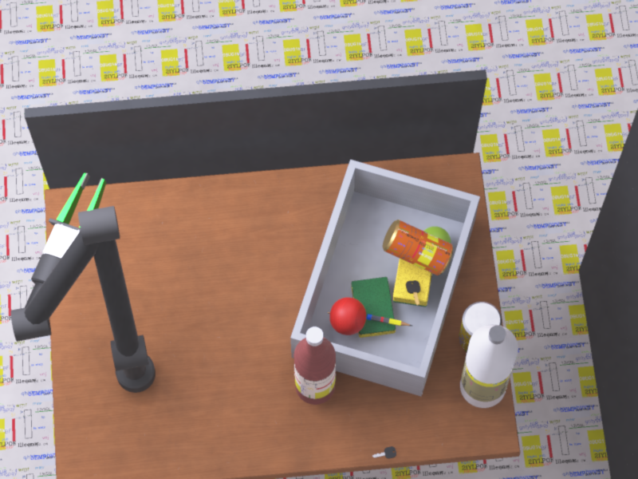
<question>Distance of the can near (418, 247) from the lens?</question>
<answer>Approx. 3.48m</answer>
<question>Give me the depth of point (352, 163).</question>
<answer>Approx. 3.57m</answer>
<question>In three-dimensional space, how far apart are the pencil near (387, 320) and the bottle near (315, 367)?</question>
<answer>Approx. 0.26m</answer>
